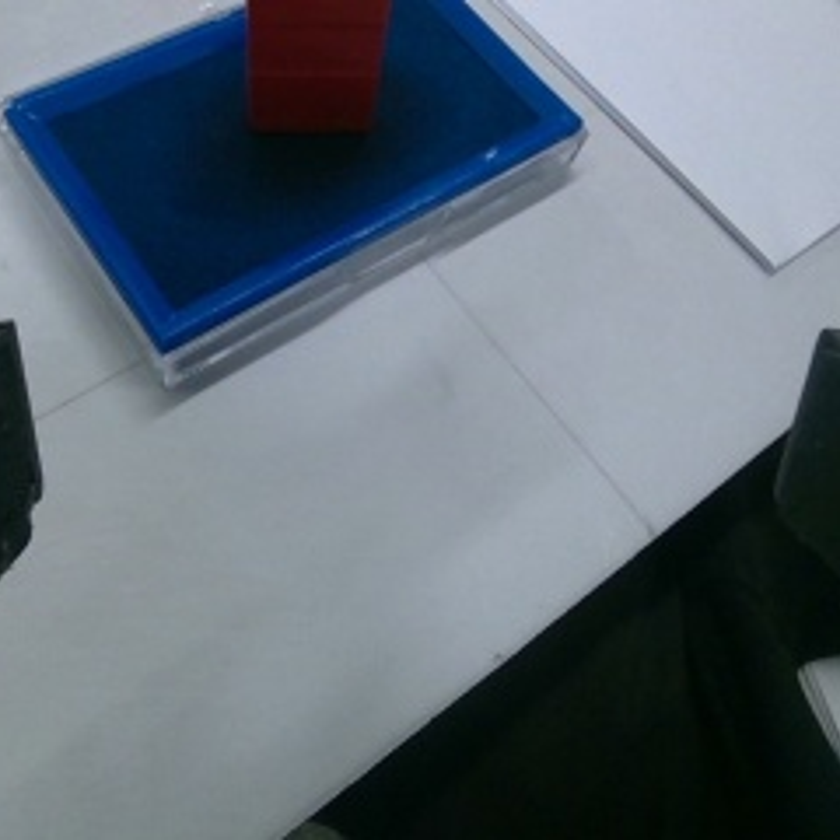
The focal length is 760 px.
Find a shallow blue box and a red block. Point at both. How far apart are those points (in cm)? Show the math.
Shallow blue box: pixel (239, 225), depth ≈ 18.8 cm
Red block: pixel (316, 40), depth ≈ 17.9 cm
Gap across the image ≈ 4.6 cm
Depth gap = 18.8 - 17.9 = 0.9 cm
Distance = sqrt(gap across the image^2 + depth gap^2) = sqrt(4.6^2 + 0.9^2) = 4.7 cm
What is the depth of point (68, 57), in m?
0.221
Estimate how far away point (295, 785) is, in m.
0.154
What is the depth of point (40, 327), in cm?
18.7
